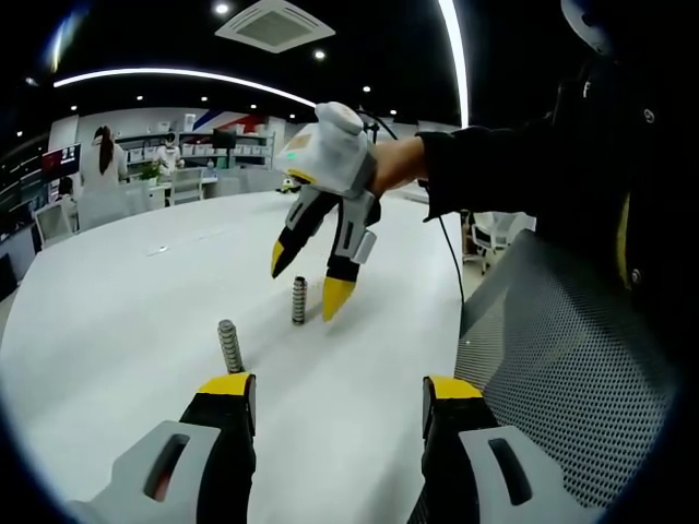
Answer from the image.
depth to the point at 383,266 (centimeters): 46
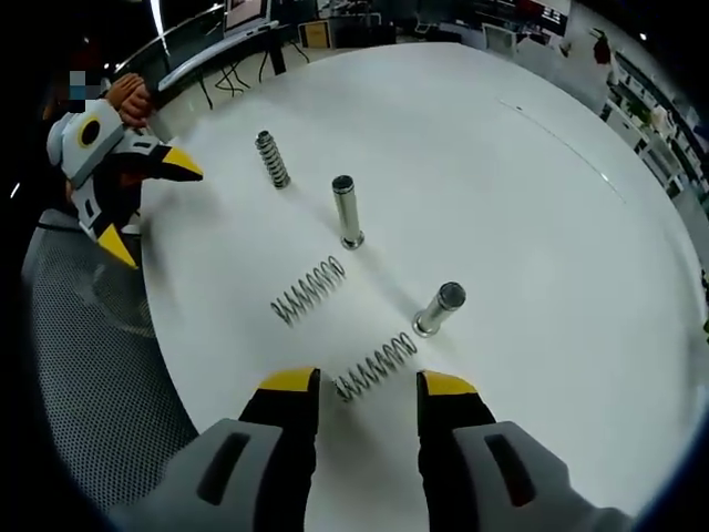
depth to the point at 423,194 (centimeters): 19
